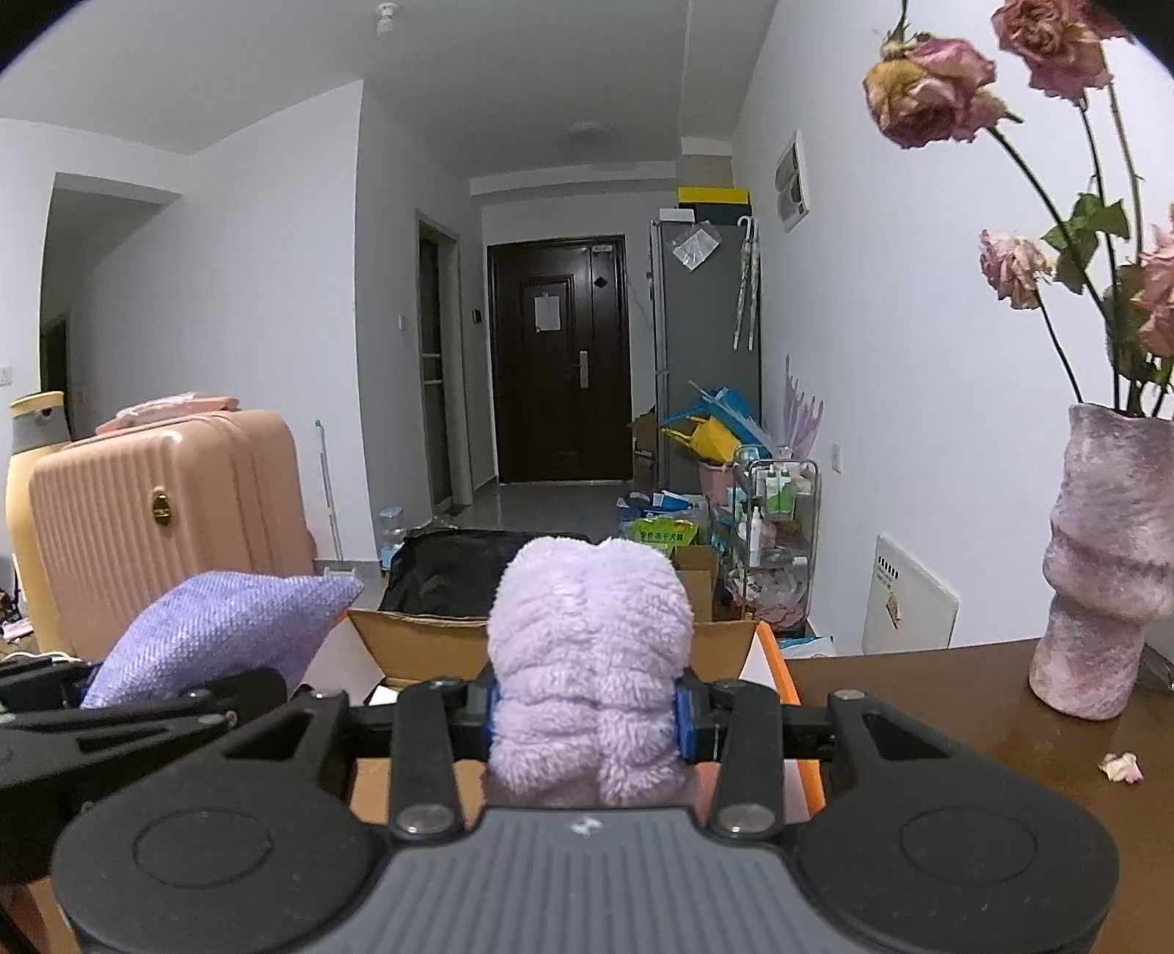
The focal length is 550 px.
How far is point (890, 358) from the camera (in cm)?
114.1
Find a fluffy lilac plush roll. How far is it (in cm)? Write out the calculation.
Pixel: (588, 627)
Edges: (495, 672), (679, 675)
Size in pixels = sqrt((679 - 495)^2 + (675 - 672)^2) = 184 px
Physical size: about 3.8 cm
Depth = focal length * physical size / size in pixels = 550 * 3.8 / 184 = 11.4 cm
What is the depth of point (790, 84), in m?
1.44
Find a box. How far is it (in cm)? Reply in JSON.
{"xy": [695, 564], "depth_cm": 210.5}
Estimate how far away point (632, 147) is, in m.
3.32
